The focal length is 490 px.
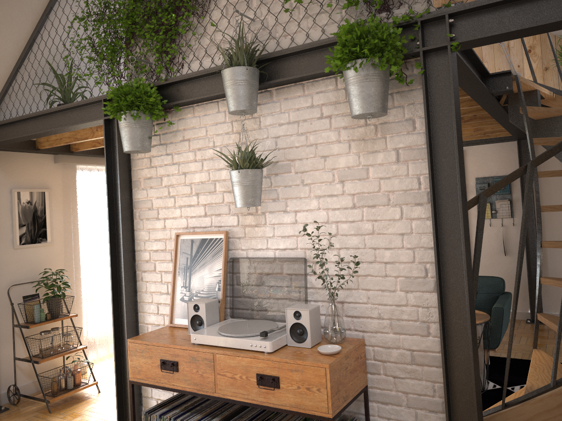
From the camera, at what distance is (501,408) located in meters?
2.33

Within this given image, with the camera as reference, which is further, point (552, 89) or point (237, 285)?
point (552, 89)

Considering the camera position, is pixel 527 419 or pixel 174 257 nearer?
pixel 527 419

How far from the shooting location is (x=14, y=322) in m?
4.63

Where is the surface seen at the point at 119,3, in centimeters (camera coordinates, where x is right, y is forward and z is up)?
(-108, 326, 125)

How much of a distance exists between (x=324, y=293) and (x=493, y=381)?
2.63 metres

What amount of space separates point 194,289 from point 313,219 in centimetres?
89

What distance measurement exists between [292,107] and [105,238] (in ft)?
11.8

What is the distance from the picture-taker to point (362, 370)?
2.43 metres

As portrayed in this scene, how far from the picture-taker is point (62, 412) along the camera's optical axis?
166 inches

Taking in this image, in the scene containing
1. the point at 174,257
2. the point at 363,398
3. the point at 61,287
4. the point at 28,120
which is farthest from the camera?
the point at 61,287

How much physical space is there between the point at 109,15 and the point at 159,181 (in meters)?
1.24

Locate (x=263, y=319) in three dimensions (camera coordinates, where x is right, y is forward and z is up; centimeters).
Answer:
(-10, 278, -74)

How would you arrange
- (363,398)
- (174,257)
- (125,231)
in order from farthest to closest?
(125,231), (174,257), (363,398)

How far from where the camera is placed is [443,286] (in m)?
2.27

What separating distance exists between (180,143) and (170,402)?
158 cm

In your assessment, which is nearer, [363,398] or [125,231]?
[363,398]

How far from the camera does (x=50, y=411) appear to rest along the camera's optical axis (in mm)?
4201

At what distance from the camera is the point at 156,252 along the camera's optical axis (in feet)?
10.7

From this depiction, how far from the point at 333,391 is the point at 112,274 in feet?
6.20

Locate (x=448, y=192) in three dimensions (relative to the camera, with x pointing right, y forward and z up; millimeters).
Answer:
(779, 2260, -11)

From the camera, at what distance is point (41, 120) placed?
387 centimetres

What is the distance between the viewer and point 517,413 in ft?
7.37
